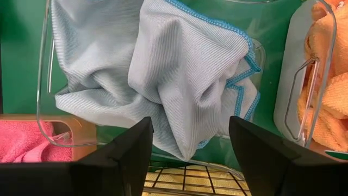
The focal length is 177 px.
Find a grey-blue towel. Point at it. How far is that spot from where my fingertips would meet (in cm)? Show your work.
Where the fingertips would meet: pixel (190, 127), depth ≈ 10.9 cm
Grey-blue towel: pixel (158, 81), depth ≈ 16.1 cm
Ahead = object depth - fingertip depth = 16.1 - 10.9 = 5.2 cm
Right of the fingertips ≈ -2.5 cm
Down from the fingertips ≈ -3.3 cm
Straight-line distance = √(ahead² + right² + down²) = √(5.2² + (-2.5)² + (-3.3)²) = 6.6 cm
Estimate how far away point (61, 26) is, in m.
0.165
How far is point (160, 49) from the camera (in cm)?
14.5
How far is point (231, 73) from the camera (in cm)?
16.8
